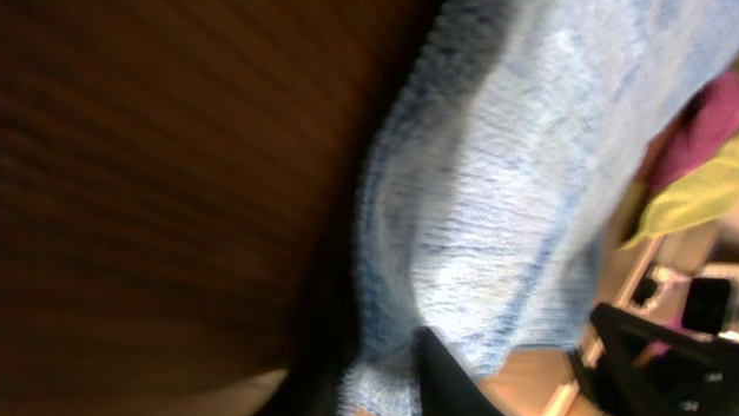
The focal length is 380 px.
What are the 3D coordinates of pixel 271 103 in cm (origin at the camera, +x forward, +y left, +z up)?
(6.0, 1.5, 1.6)

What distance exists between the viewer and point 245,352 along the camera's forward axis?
7.9 centimetres

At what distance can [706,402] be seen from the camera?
0.689 ft

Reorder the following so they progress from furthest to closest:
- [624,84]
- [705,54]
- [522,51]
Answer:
[705,54] → [624,84] → [522,51]

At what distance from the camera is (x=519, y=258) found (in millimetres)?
169

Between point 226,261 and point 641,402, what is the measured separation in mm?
252

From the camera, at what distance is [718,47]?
26.0 centimetres

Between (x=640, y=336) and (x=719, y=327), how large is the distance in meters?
0.07

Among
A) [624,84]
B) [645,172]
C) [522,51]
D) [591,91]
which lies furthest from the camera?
[645,172]

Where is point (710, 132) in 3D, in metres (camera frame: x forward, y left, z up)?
(0.384, -0.345, 0.077)

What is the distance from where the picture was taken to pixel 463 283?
0.460 ft

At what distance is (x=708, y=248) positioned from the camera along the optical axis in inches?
40.42

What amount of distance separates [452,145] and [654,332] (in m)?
0.23

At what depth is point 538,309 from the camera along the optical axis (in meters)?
0.22

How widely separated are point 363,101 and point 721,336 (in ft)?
1.03

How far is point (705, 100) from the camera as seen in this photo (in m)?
0.38

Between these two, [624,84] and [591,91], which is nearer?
[591,91]

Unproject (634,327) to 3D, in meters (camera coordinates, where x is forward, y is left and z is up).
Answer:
(0.236, -0.166, -0.074)

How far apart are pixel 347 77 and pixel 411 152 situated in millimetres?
26

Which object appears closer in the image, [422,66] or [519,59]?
[422,66]

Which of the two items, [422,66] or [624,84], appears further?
[624,84]

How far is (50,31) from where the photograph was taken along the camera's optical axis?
0.128ft

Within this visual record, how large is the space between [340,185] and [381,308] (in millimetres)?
31
